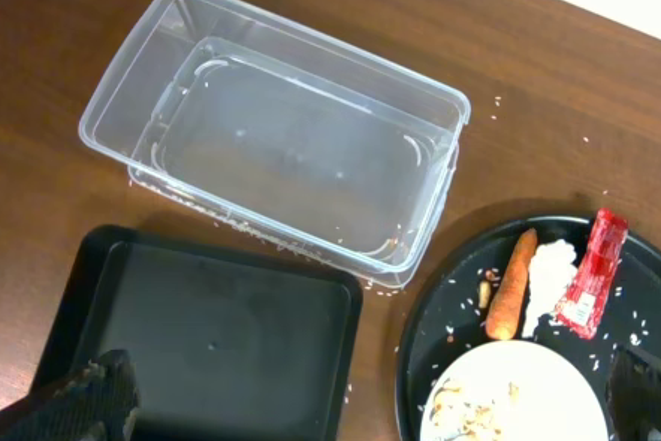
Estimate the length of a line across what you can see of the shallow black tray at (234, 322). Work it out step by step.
Actual size ≈ 27.5 cm
Edge pixels: (54, 323), (346, 382)
Size in the image = sqrt((346 - 54)^2 + (382 - 323)^2) = 298 px
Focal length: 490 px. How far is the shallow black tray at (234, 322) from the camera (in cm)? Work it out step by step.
Distance from the camera = focal length * actual size / size in the image = 490 * 27.5 / 298 = 45.2 cm
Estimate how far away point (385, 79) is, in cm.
48.1
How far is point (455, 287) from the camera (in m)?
0.514
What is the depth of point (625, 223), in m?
0.520
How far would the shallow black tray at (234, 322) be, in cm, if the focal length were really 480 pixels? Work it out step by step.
Distance from the camera = focal length * actual size / size in the image = 480 * 27.5 / 298 = 44.3 cm
